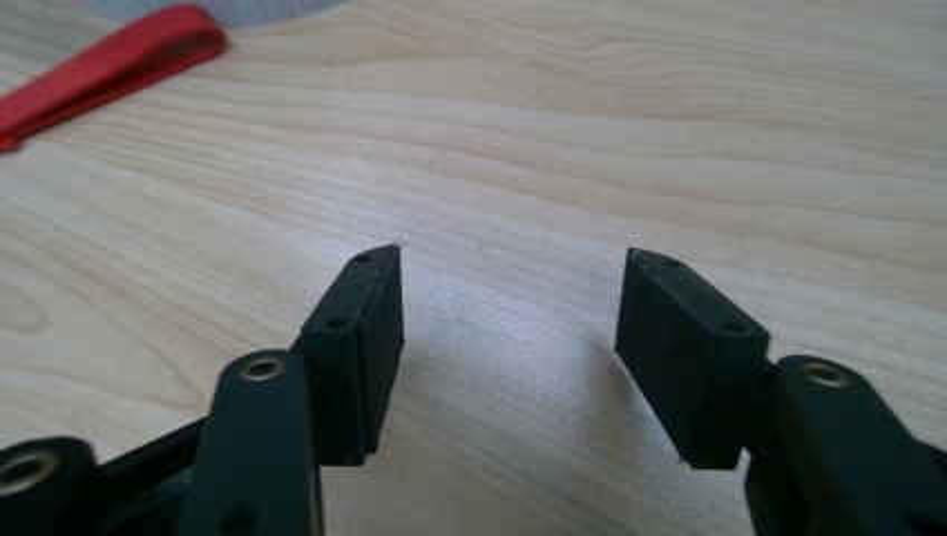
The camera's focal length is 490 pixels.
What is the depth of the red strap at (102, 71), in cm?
14.5
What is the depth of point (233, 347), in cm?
11.4
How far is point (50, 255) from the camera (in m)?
0.128
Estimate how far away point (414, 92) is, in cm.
15.7
